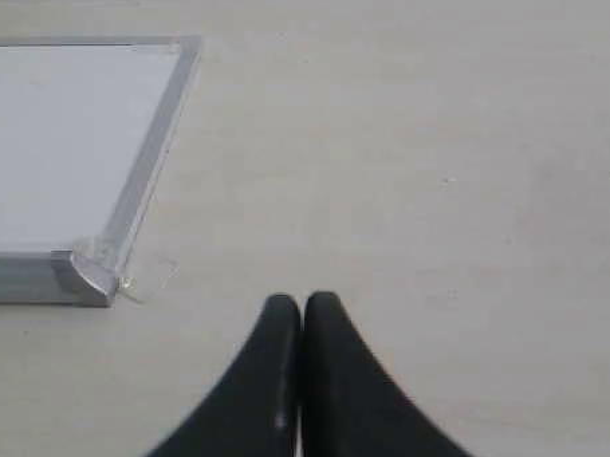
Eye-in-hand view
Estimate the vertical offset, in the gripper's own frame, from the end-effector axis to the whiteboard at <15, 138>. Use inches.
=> down 3.0
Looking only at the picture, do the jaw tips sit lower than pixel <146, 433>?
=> no
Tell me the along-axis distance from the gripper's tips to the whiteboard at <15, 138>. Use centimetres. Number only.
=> 35.6
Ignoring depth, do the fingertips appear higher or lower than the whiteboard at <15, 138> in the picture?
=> lower
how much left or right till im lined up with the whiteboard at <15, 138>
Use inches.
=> left 8.1
